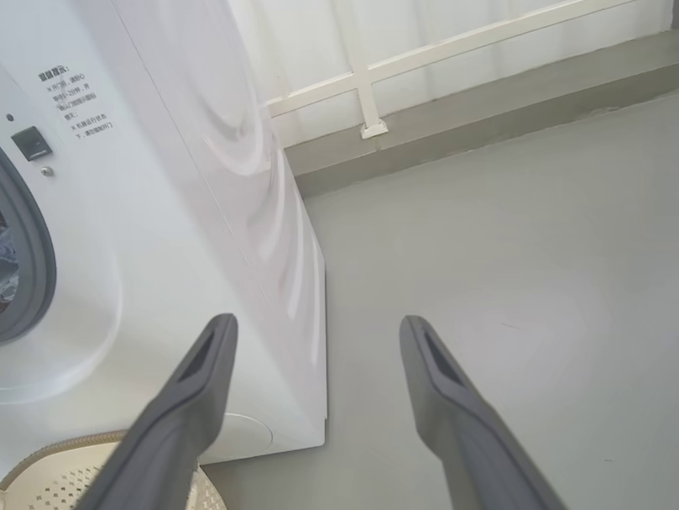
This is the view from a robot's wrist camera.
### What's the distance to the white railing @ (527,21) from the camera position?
Roughly 112.4 centimeters from the viewpoint.

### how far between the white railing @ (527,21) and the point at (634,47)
Somewhere around 32.1 centimeters.

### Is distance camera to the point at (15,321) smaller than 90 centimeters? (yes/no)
Yes

